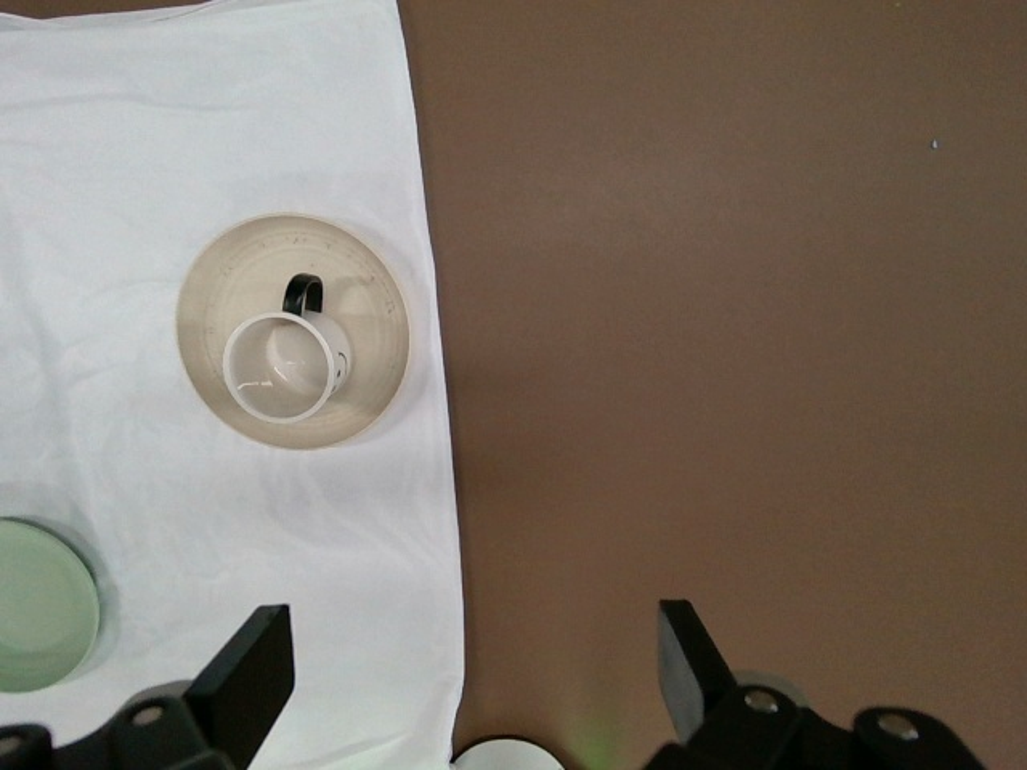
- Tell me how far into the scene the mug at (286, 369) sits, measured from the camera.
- 59.8 centimetres
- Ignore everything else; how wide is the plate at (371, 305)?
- 22.3 centimetres
